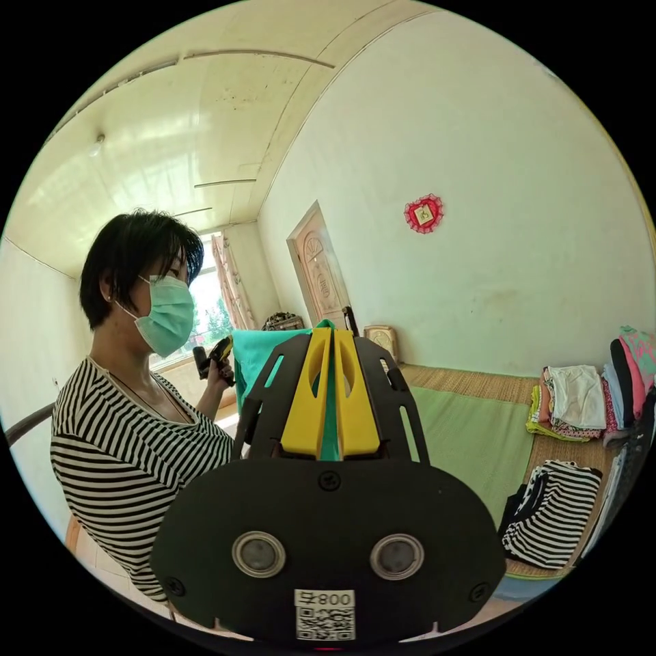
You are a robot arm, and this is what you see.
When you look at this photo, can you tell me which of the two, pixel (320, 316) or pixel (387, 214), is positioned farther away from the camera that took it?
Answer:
pixel (320, 316)
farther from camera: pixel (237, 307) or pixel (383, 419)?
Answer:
pixel (237, 307)
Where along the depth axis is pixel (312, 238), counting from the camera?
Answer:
~2.04 m
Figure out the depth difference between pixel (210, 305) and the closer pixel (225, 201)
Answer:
~0.67 m
